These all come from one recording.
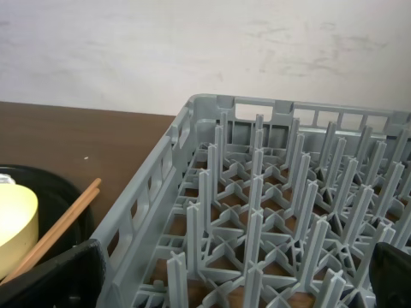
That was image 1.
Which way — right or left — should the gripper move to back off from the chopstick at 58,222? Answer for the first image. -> right
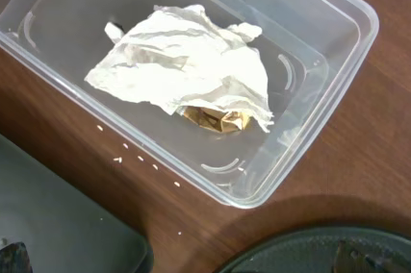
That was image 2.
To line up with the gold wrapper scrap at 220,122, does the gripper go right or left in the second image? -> right
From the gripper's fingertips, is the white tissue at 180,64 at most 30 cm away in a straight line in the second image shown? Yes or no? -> yes
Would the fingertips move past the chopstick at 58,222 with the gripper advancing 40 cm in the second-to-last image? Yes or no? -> yes
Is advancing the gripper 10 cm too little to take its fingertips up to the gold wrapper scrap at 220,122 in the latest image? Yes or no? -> yes
